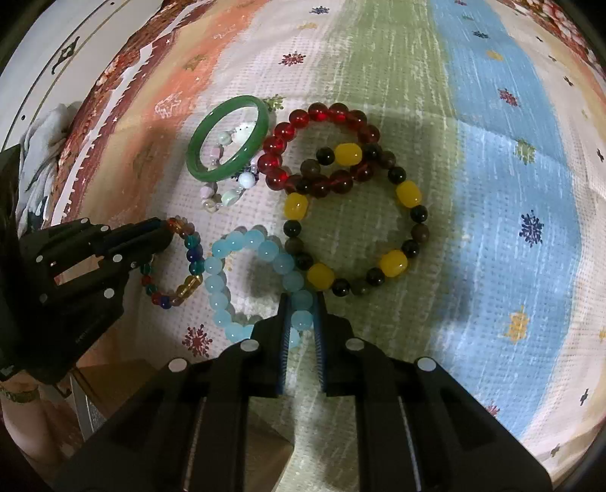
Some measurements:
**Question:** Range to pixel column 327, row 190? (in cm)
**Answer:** 12.2 cm

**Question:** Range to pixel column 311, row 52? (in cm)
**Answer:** 15.2 cm

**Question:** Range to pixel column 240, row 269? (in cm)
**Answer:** 13.3 cm

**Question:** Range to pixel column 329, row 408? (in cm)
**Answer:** 10.7 cm

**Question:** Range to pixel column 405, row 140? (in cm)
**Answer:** 12.2 cm

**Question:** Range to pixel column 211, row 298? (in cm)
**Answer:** 13.5 cm

